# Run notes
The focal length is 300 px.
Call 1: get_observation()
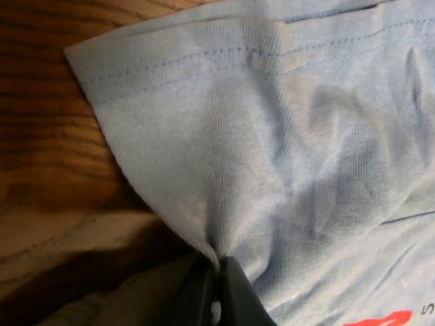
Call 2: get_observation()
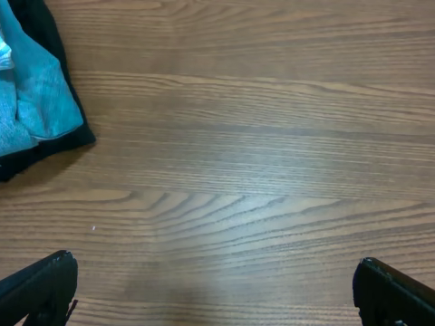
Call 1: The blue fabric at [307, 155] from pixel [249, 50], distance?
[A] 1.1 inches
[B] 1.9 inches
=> B
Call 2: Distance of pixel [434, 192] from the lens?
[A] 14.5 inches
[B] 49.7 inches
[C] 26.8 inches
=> A
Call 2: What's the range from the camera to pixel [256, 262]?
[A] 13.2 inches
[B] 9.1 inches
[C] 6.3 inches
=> A
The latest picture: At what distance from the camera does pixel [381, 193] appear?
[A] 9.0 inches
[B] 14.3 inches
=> B
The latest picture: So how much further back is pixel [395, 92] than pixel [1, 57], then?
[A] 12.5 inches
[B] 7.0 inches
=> B
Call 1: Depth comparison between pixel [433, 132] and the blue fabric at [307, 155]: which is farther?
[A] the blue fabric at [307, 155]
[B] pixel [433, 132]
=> B
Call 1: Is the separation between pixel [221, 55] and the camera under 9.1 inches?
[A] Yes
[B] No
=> A
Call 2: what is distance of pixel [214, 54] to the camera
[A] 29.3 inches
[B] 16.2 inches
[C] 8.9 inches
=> B
